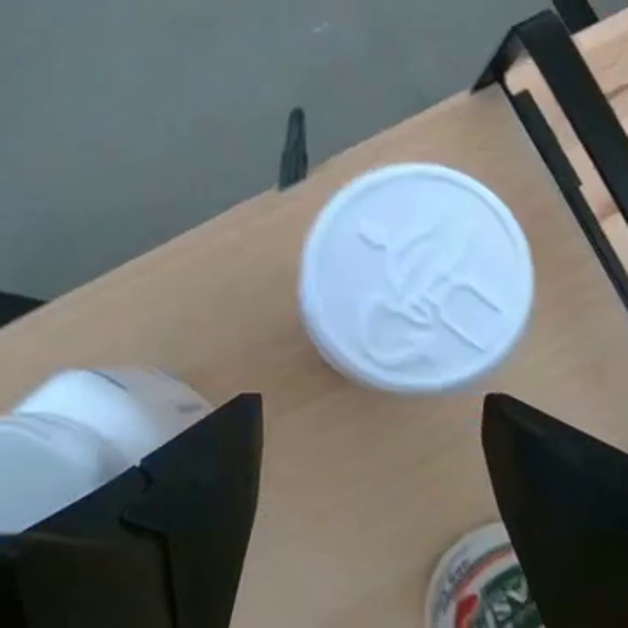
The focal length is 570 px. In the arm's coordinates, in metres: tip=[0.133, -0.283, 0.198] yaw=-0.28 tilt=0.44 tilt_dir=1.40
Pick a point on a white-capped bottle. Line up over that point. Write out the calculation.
White-capped bottle: pixel (417, 300)
Going straight down, the gripper lands at: (370, 396)
Offset right in the picture ≈ 0.006 m
Offset up in the picture ≈ 0.020 m
Picture right, in the arm's axes = (cos(yaw), sin(yaw)) = (cos(-0.28), sin(-0.28)) = (0.961, -0.276)
Picture up, in the arm's axes = (-sin(yaw), cos(yaw)) = (0.276, 0.961)
Move = offset right × picture right + offset up × picture up = 0.006 × (0.961, -0.276) + 0.020 × (0.276, 0.961) = (0.011, 0.018) m
New position = tip + move = (0.133, -0.283) + (0.011, 0.018) = (0.144, -0.265) m
Distance to move = √(0.011² + 0.018²) = 0.021 m
Already lined up (within 0.02 m)? 0.021 ≥ 0.02, so no
